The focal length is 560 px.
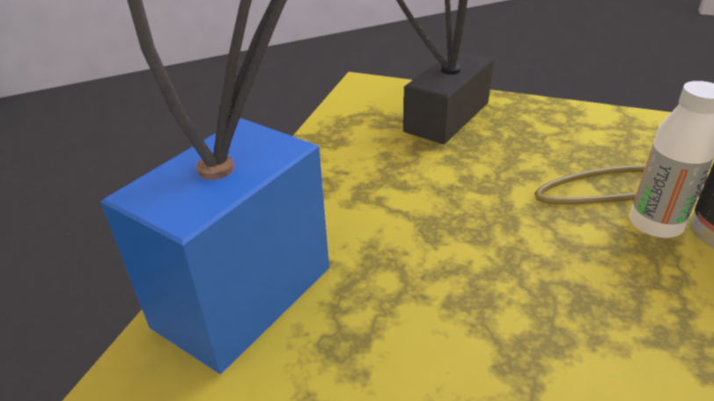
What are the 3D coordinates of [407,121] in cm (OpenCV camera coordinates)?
(5.7, -8.9, 63.2)

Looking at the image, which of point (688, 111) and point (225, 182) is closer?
point (225, 182)

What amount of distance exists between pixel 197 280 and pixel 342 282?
0.15 m

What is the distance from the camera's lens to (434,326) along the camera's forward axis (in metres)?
0.42

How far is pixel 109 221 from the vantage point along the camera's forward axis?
35.9 centimetres

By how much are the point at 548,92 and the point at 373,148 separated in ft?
6.38

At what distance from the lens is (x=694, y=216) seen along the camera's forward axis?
1.610 ft

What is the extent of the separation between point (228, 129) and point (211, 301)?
0.11 meters

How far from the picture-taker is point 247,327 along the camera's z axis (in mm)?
396

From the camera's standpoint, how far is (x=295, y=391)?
0.38 m

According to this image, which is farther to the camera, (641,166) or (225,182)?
(641,166)

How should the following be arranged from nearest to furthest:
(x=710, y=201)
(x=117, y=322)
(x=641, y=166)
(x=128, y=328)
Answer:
1. (x=128, y=328)
2. (x=710, y=201)
3. (x=641, y=166)
4. (x=117, y=322)

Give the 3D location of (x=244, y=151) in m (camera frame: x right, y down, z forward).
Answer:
(-0.078, -0.034, 0.390)

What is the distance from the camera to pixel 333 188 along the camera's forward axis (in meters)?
0.56

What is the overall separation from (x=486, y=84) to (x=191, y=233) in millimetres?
453

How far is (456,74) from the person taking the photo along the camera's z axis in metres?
0.62

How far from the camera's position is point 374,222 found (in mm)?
516
